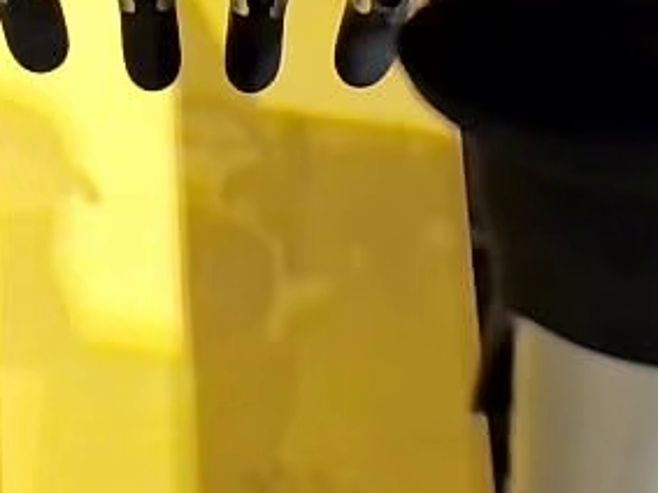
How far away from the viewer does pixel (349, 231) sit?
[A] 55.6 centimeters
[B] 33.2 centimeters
[A]
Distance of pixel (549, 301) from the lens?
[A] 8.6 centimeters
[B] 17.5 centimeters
[A]
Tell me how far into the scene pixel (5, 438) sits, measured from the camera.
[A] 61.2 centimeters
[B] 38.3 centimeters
[B]
